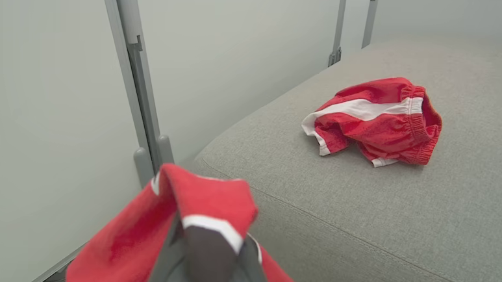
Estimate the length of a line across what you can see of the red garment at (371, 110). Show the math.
True size ≈ 12.3 cm
Edges: (370, 81), (373, 164)
Size in pixels = √((373 − 370)² + (164 − 81)²) = 83 px
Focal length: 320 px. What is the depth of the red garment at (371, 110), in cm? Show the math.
Depth = focal length × true size / size in pixels = 320 × 12.3 / 83 = 47.4 cm
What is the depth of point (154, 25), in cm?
71.5
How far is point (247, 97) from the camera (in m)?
1.09
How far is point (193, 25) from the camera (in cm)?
79.6
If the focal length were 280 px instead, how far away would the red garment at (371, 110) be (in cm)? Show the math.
Depth = focal length × true size / size in pixels = 280 × 12.3 / 83 = 41.5 cm
